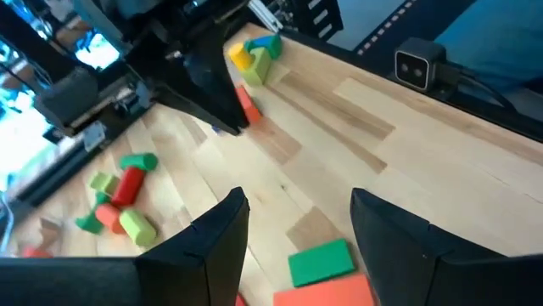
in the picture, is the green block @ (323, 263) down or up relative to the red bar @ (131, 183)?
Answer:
down
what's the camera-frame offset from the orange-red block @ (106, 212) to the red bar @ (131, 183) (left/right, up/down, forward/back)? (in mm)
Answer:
23 right / 43 up / 29 forward
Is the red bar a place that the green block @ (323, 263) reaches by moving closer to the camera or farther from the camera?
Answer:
farther
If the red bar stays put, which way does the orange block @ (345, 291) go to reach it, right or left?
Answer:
left
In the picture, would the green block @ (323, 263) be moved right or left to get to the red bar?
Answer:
left
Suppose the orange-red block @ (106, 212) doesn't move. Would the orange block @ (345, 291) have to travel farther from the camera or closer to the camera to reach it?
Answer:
farther
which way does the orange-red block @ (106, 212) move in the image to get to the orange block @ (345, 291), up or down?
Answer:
down
